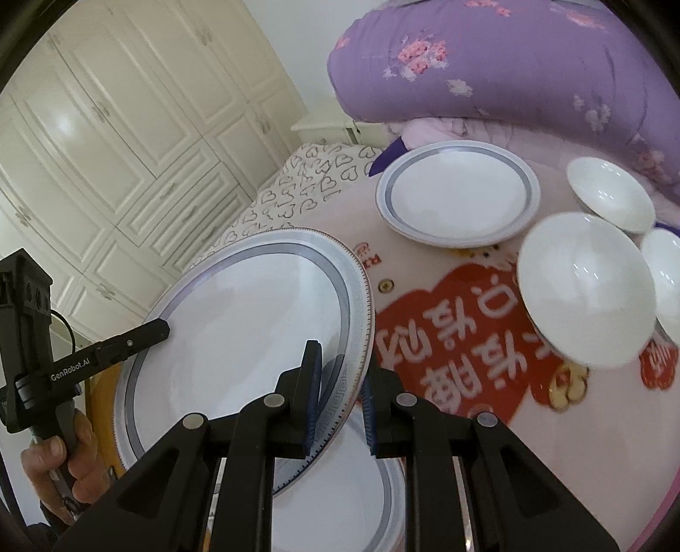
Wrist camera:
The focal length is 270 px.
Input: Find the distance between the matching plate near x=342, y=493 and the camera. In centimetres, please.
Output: Approximately 14.9 centimetres.
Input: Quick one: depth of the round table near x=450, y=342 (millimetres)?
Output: Approximately 195 millimetres.
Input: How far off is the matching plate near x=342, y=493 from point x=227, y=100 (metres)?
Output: Approximately 1.786 metres.
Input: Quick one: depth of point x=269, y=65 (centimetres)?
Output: Approximately 129.2 centimetres.
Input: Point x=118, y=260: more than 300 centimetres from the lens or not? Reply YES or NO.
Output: NO.
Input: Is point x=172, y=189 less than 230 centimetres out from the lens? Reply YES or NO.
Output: YES.
